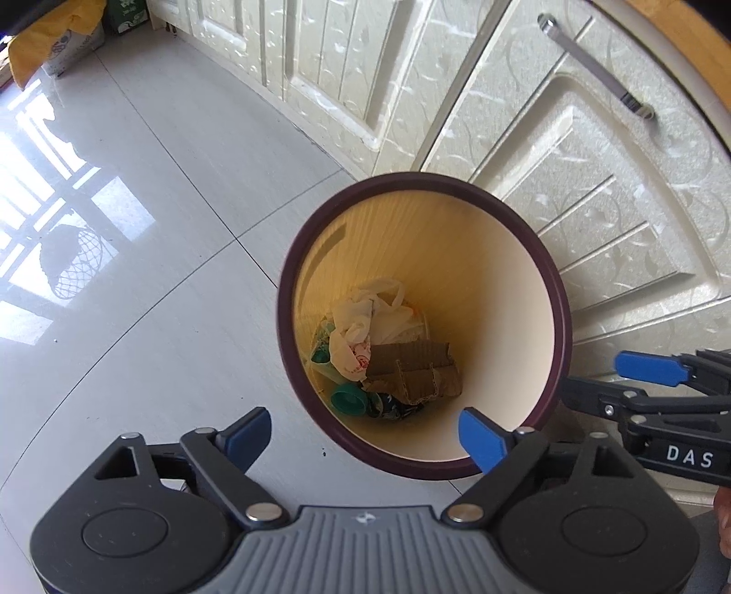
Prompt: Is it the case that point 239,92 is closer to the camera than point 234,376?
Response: no

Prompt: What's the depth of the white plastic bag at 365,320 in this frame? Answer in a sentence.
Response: The depth is 16.0 inches.

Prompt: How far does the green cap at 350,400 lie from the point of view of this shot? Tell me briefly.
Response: About 17.5 inches.

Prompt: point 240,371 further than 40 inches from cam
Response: no

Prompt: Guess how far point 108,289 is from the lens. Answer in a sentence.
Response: The depth is 17.5 inches.

